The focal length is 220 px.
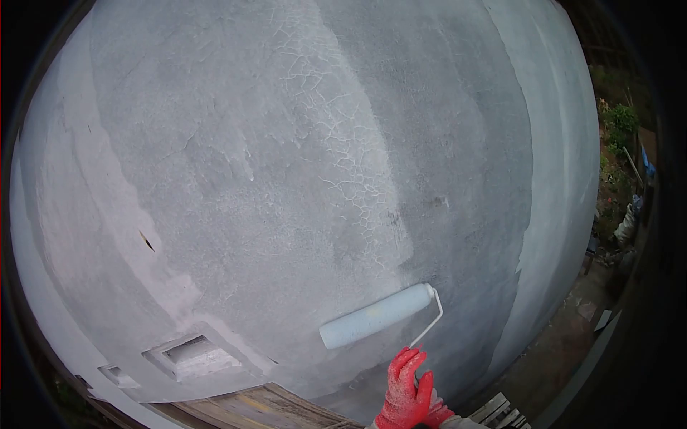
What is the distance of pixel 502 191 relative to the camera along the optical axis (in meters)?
0.43

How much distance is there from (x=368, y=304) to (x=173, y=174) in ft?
1.38

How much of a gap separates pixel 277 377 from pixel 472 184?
2.108 ft

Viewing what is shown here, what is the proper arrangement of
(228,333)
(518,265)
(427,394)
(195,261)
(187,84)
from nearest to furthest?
(187,84), (427,394), (195,261), (228,333), (518,265)

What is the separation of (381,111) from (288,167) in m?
0.16

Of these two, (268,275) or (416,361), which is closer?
(416,361)

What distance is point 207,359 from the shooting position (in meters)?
0.41

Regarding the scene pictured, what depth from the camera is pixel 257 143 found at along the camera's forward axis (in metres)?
0.27

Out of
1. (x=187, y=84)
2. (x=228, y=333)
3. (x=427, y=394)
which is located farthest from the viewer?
(x=228, y=333)

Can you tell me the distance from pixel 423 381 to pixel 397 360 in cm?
5.9

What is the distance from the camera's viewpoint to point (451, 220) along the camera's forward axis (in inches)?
15.96

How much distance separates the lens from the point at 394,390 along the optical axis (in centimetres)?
26.2

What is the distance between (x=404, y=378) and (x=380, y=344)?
23.3cm

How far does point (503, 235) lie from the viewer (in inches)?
19.09

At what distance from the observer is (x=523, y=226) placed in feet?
1.69

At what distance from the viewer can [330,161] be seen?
31.0cm

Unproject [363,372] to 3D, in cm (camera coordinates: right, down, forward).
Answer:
(7.3, 43.7, 52.0)

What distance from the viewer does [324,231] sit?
1.135ft

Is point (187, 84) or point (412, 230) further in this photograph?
point (412, 230)

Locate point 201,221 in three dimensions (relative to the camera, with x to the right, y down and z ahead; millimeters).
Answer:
(-204, 0, 284)

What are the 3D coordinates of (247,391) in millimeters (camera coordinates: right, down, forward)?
(-347, 658, 601)

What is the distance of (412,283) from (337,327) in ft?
0.60

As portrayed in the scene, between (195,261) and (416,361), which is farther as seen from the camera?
(195,261)
